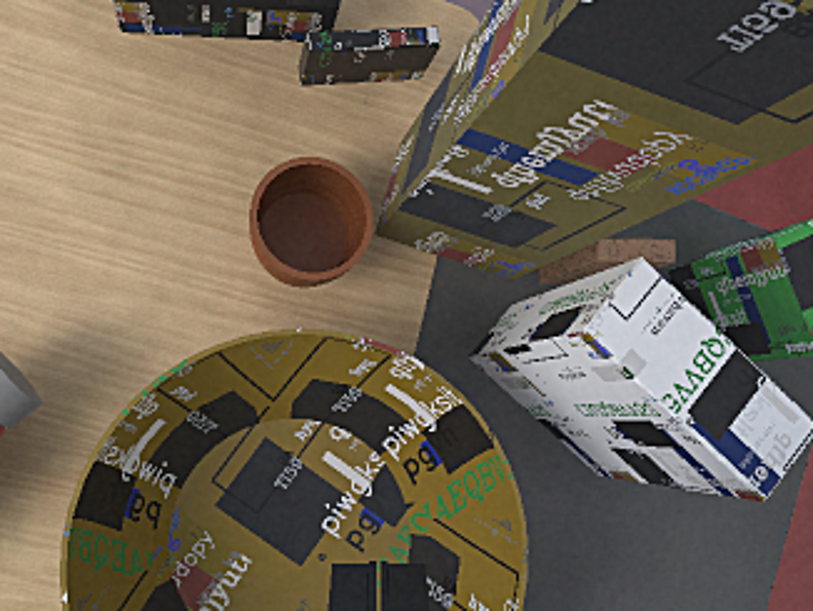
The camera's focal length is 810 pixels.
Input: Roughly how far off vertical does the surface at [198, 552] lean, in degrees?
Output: 90
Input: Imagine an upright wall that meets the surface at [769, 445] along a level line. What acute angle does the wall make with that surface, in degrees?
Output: 90
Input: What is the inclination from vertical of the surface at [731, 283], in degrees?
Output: 0
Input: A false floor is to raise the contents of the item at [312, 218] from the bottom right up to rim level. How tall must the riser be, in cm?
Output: 3.2
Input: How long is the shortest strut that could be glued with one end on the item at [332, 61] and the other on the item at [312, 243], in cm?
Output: 4.0
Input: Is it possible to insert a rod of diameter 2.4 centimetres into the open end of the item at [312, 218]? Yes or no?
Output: yes
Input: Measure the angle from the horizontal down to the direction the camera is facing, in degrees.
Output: 75
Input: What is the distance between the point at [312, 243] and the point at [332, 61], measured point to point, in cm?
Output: 7.0
